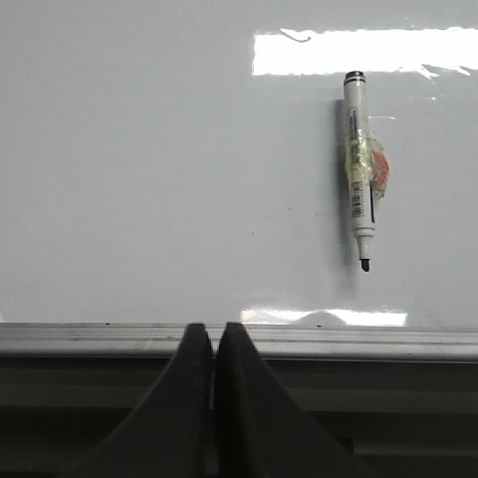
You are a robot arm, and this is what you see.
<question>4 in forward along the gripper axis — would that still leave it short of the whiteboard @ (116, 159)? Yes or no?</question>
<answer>Yes</answer>
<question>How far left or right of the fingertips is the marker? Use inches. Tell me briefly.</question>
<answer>Best guess: 4 in to the right.</answer>
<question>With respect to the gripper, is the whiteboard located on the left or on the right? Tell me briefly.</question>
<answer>Left for the whiteboard.</answer>
